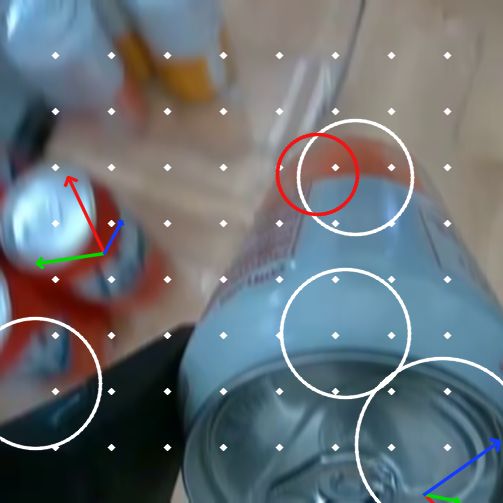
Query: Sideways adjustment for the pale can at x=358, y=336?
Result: right 0.2 centimetres
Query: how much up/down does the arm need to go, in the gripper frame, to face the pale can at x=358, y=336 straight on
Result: up 1.9 centimetres
